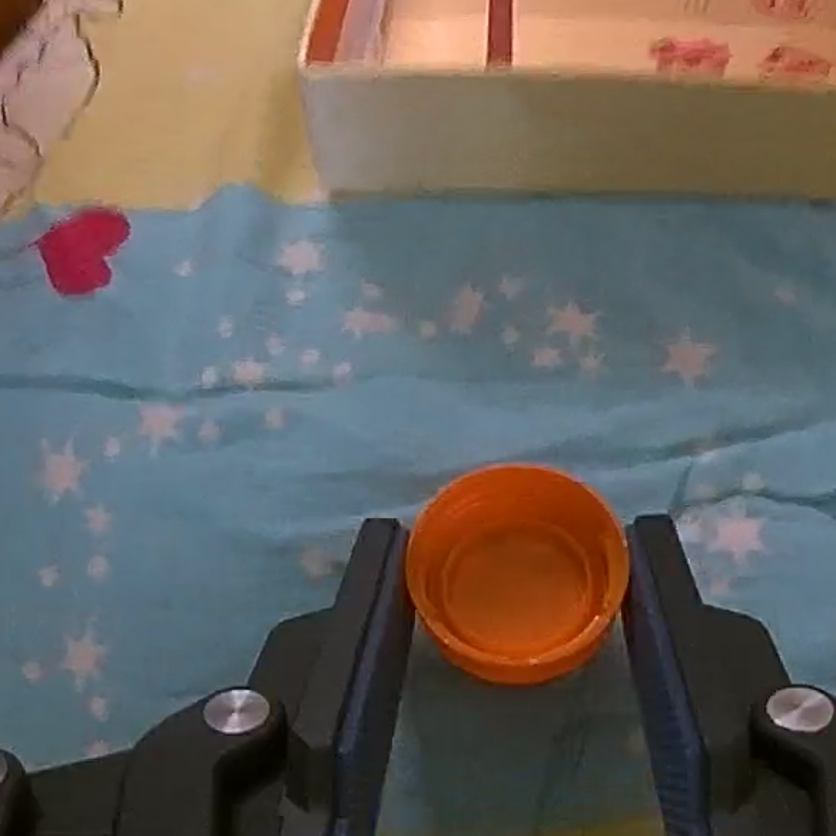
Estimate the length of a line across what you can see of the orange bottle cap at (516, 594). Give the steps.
True size ≈ 3.1 cm
Edge pixels: (516, 464), (516, 686)
Size in pixels = 686 − 464 = 222 px
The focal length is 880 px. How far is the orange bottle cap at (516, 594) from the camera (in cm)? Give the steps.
Distance from the camera = focal length × true size / size in pixels = 880 × 3.1 / 222 = 12.3 cm
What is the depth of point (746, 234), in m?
0.18
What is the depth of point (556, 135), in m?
0.17
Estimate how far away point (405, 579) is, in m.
0.11
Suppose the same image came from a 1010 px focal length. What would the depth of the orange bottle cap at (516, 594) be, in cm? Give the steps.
Distance from the camera = focal length × true size / size in pixels = 1010 × 3.1 / 222 = 14.1 cm
